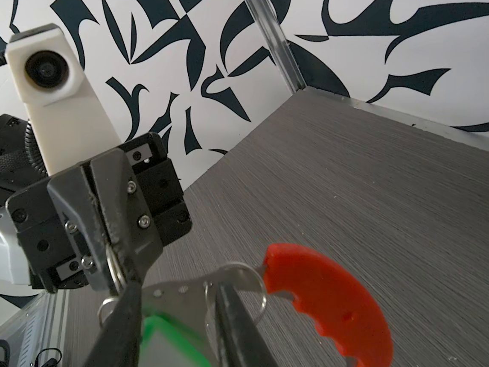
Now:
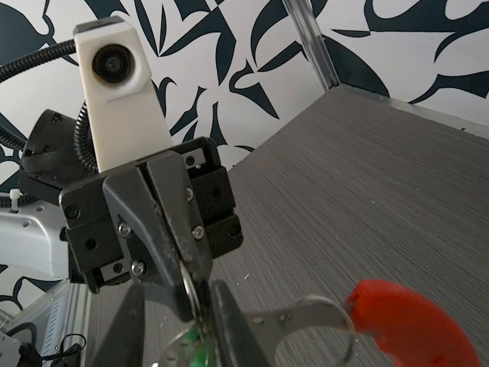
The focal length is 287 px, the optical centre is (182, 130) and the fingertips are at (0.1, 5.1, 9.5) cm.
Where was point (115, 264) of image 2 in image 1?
[71, 262]
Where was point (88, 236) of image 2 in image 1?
[39, 237]
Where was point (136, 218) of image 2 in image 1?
[74, 212]
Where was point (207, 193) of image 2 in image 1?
[156, 185]
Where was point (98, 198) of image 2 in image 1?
[45, 199]
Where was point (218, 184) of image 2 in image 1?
[164, 175]
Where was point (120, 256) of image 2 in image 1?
[73, 254]
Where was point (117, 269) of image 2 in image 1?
[73, 267]
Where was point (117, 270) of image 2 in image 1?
[74, 268]
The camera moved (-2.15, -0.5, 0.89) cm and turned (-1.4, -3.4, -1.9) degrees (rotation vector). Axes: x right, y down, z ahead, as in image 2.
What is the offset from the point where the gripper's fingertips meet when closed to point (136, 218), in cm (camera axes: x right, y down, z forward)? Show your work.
In image 1: (74, 212)
Lens distortion: small
Corrected for the turn = (74, 212) rotated by (1.4, 3.4, 1.9) degrees = (91, 200)
Shift in x = 91 - 136 = -45 px
Pixels from centre = 91 - 182 = -91 px
Depth = (focal length * move right - pixels from centre * move ahead) / shift = (287 * (-2.15) - (-91) * 0.89) / (-45) = (-617.05 - (-80.99)) / (-45) = -536.06 / (-45) = 11.9 cm
Right of the camera ~ -1.9 cm
Down from the camera ~ 3.4 cm
From the fingertips = (right, down, depth) - fingertips = (-1.9, 3.4, 11.9) - (0.1, 5.1, 9.5) = (-2.0, -1.7, 2.4) cm
Between the fingers? no
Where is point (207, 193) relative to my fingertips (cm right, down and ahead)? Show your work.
In image 1: (156, 185)
Lens distortion: small
Corrected for the turn = (156, 185) rotated by (1.4, 3.4, 1.9) degrees = (171, 177)
Shift in x = 171 - 207 = -36 px
Pixels from centre = 171 - 182 = -11 px
Depth = (focal length * move right - pixels from centre * move ahead) / shift = (287 * (-2.15) - (-11) * 0.89) / (-36) = (-617.05 - (-9.79)) / (-36) = -607.26 / (-36) = 16.9 cm
Right of the camera ~ 1.5 cm
Down from the camera ~ 3.5 cm
From the fingertips = (right, down, depth) - fingertips = (1.5, 3.5, 16.9) - (0.1, 5.1, 9.5) = (1.4, -1.6, 7.4) cm
Between the fingers? no
